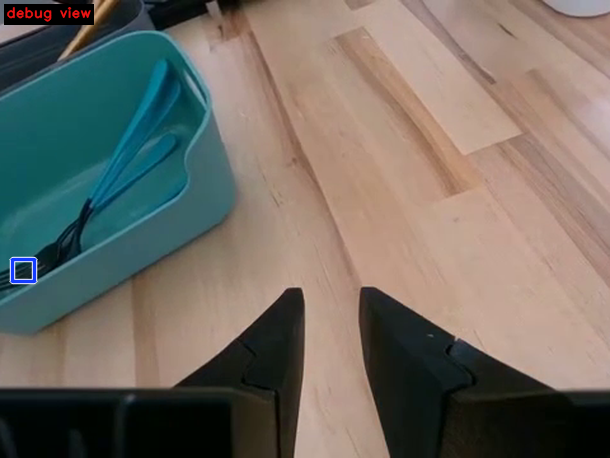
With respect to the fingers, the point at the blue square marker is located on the left.
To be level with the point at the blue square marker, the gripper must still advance 6.2 inches.
